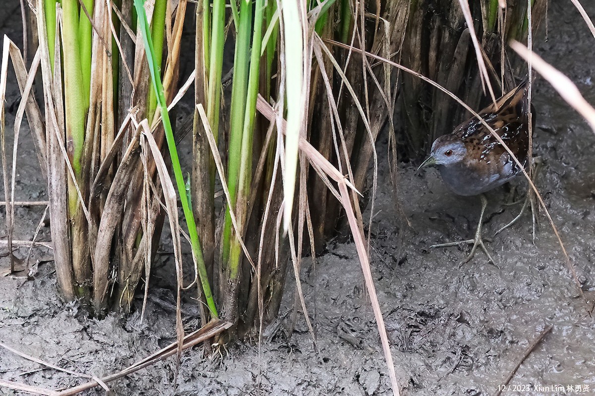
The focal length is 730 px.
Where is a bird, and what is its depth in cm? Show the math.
Position in the image: (485, 154)
Opposite edges: (437, 246), (526, 79)
Size in pixels = √((526 − 437)² + (246 − 79)²) = 189 px
Real size ≈ 14.0 cm
Distance = focal length × real size ÷ size in pixels = 730 × 14.0 ÷ 189 = 54.1 cm
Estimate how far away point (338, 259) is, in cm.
50.7
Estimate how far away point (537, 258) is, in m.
0.504
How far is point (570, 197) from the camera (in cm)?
53.4
